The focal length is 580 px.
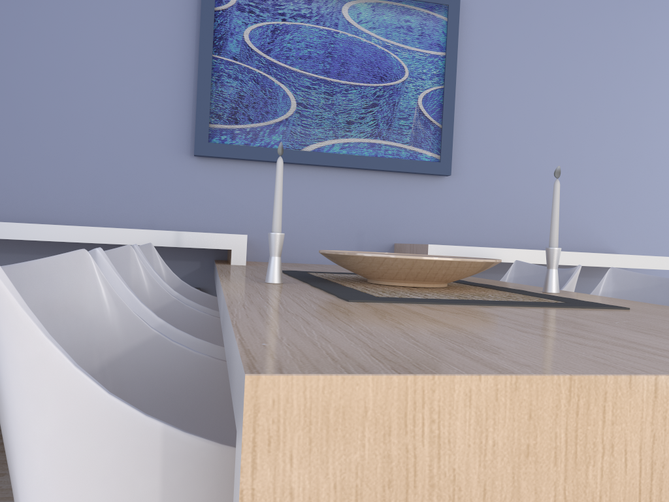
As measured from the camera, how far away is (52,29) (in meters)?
2.56

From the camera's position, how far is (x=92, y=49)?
8.52 ft

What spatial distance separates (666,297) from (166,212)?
2.03 meters

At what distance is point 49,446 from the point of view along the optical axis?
57 cm

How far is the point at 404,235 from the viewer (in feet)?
9.60

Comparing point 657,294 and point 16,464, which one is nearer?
point 16,464

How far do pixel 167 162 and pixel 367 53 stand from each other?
1084mm

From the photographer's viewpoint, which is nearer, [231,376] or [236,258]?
[231,376]

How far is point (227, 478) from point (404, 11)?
267 cm

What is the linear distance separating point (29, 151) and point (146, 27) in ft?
2.50

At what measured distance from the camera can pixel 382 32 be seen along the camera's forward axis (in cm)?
281

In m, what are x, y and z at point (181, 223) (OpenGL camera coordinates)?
(-0.71, 0.13, -2.70)

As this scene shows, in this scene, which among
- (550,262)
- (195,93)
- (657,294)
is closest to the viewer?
(550,262)

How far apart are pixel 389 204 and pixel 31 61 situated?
1.75 m

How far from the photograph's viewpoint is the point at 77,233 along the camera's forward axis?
7.12 ft

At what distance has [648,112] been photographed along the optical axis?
10.5 ft

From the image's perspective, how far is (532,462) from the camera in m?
0.50

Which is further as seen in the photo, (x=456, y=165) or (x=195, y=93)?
(x=456, y=165)

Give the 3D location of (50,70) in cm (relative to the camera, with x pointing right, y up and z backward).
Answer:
(-125, 80, -256)

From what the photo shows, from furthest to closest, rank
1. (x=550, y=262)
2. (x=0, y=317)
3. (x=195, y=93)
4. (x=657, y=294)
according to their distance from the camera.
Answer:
(x=195, y=93), (x=657, y=294), (x=550, y=262), (x=0, y=317)

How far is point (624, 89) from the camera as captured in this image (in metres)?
3.18

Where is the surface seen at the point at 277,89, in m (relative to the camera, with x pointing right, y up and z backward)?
(-0.26, 0.76, -2.71)

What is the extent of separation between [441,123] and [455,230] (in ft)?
1.79
